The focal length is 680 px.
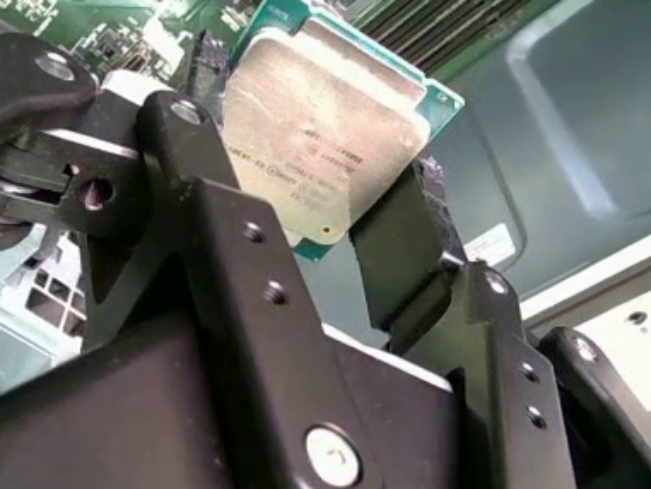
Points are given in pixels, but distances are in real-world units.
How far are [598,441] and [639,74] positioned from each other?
0.579ft

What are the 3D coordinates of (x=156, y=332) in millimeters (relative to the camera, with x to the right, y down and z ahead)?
(-20, 10, 79)

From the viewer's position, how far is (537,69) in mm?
290

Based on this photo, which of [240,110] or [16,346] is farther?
[16,346]

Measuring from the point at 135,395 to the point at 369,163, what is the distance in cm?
9.6

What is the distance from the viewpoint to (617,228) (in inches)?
8.30

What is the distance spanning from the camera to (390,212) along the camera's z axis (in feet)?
0.512

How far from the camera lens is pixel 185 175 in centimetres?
10.0

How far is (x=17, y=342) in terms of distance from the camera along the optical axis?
11.97 inches

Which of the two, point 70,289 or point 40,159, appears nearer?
point 40,159

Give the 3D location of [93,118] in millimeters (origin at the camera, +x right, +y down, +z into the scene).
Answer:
(-40, -22, 115)

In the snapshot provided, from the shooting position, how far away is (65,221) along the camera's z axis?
0.116m

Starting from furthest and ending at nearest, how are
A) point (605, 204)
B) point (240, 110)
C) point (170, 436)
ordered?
point (605, 204) > point (240, 110) > point (170, 436)

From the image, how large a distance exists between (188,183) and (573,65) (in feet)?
0.730

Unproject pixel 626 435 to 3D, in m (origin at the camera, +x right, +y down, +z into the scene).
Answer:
(0.049, 0.031, 0.114)

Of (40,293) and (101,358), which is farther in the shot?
(40,293)

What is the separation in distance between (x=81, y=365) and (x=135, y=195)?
52 mm

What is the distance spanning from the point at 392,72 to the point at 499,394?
7.8 centimetres

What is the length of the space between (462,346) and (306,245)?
0.217 feet

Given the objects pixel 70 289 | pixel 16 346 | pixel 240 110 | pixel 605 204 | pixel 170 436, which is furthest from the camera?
pixel 70 289

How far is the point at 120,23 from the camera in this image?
293 mm

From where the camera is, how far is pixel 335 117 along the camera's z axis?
14.8cm

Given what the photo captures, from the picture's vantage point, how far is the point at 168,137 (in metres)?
0.108
